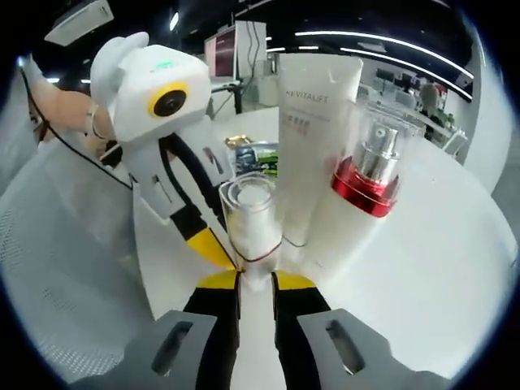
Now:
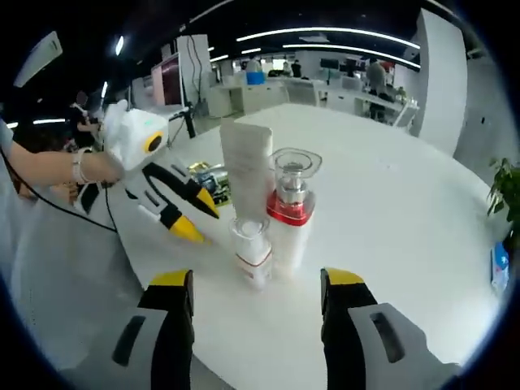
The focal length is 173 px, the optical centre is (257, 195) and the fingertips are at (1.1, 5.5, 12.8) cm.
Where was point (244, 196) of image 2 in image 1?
[300, 159]
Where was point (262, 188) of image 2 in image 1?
[330, 149]
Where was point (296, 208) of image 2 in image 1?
[378, 185]
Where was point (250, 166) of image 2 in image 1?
[319, 113]
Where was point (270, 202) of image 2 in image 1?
[340, 168]
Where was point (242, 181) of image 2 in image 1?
[303, 137]
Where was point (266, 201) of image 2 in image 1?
[333, 167]
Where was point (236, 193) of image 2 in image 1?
[287, 157]
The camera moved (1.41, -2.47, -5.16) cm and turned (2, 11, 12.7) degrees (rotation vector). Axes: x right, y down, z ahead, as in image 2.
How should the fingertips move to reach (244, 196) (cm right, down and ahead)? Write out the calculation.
Same point in image 1: (300, 159)
Lens distortion: small
Without the rotation = (300, 159) rotated by (-2, -11, -12.7) degrees = (258, 161)
Shift in y = 161 − 196 = -35 px
Pixels from centre = 161 − 195 = -34 px
Depth = (focal length × move down − pixels from centre × move ahead) ÷ shift = (173 × (-2.47) − (-34) × (-5.16)) ÷ (-35) = (-427.31 − 175.44) ÷ (-35) = -602.75 ÷ (-35) = 17.2 cm
Right of the camera = (x − centre x) × depth ÷ focal length = (244 − 257) × 17.2 ÷ 173 = -1.3 cm
Down from the camera = (y − centre y) × depth ÷ focal length = (196 − 195) × 17.2 ÷ 173 = 0.1 cm
Offset = (right, down, depth) − fingertips = (-1.3, 0.1, 17.2) − (1.1, 5.5, 12.8) = (-2.4, -5.4, 4.4) cm
If I closed now, would that point be between the fingertips? no
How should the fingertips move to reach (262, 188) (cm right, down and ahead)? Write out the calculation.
Same point in image 1: (330, 149)
Lens distortion: too large to triangulate
Estimated depth ≈ 15.2 cm
Right of the camera = (x − centre x) × depth ÷ focal length = (262 − 257) × 15.2 ÷ 173 = 0.4 cm
Down from the camera = (y − centre y) × depth ÷ focal length = (188 − 195) × 15.2 ÷ 173 = -0.6 cm
Offset = (right, down, depth) − fingertips = (0.4, -0.6, 15.2) − (1.1, 5.5, 12.8) = (-0.7, -6.1, 2.4) cm
If I closed now, would that point be between the fingertips? no
